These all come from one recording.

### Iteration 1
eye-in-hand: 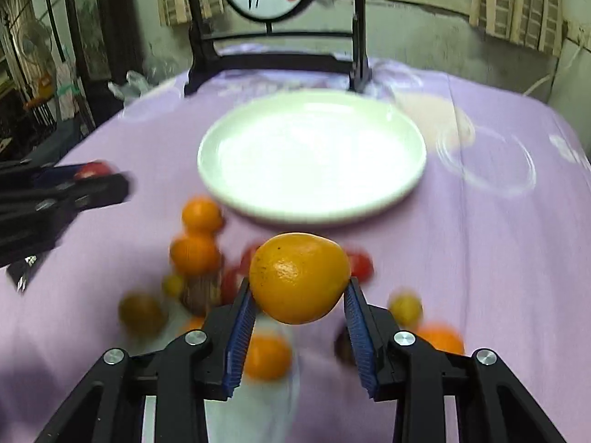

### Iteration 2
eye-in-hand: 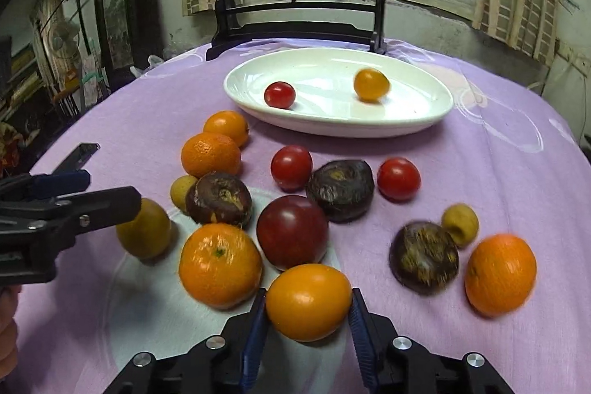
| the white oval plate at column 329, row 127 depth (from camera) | 17.4 centimetres |
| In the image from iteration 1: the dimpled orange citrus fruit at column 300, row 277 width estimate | 4.0 centimetres |
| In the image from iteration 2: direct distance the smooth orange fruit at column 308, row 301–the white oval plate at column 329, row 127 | 13.0 centimetres |
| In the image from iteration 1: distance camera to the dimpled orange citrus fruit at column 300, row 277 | 10.0 centimetres |
